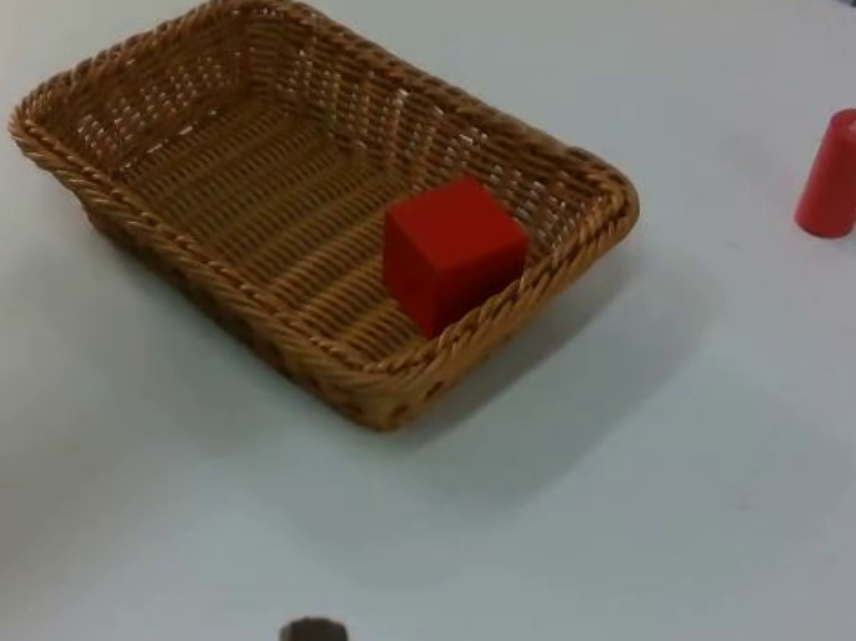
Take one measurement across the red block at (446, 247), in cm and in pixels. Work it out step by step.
Real size ≈ 6.7 cm
Edge pixels: (388, 288), (503, 209)
Apparent size = √((503 − 388)² + (288 − 209)²) = 140 px
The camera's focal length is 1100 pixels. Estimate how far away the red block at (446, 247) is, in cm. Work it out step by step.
Distance from the camera = focal length × real size / apparent size = 1100 × 6.7 / 140 = 52.6 cm
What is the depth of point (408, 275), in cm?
50.9
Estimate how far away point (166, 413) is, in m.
0.519
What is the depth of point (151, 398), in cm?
52.6
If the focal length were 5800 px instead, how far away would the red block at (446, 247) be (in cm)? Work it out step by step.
Distance from the camera = focal length × real size / apparent size = 5800 × 6.7 / 140 = 277.6 cm
